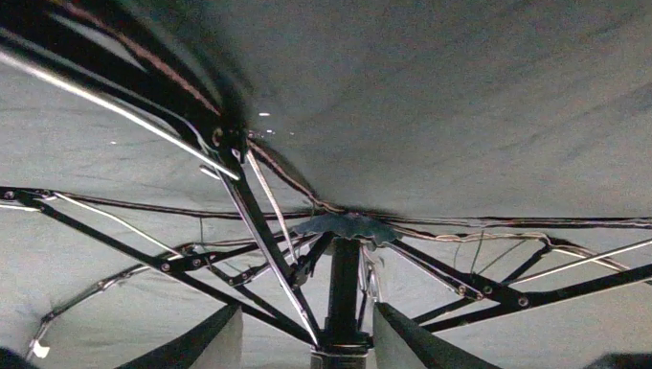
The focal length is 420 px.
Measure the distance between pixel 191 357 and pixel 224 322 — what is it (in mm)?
28

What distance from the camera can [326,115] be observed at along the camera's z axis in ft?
0.307

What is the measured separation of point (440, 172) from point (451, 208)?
2.4 centimetres

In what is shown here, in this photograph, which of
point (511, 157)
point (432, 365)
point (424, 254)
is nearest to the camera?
point (432, 365)

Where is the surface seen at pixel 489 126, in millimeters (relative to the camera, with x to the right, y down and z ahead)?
(37, -13, 95)

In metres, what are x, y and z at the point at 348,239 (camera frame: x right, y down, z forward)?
(0.007, 0.018, 0.135)

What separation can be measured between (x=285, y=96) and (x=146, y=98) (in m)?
0.029

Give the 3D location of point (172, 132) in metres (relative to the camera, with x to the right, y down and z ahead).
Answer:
(-0.034, -0.012, 0.093)

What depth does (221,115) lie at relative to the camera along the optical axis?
9.3cm

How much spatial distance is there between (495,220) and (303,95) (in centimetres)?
8.5

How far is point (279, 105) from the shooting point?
0.091 meters

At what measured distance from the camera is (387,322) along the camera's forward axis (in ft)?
0.373

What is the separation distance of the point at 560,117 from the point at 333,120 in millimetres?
49

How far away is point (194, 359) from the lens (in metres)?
0.081

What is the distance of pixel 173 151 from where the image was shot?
105 millimetres

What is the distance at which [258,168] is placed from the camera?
0.368 feet

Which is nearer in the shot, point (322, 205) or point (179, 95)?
point (179, 95)

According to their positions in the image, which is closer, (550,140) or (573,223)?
(550,140)

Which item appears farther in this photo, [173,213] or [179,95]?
[173,213]

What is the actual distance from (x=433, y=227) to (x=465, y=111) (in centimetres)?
6.3

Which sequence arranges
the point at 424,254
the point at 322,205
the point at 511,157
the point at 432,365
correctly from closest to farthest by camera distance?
the point at 432,365
the point at 511,157
the point at 322,205
the point at 424,254

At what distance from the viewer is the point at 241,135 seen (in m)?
0.099

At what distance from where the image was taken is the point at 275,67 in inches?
3.18
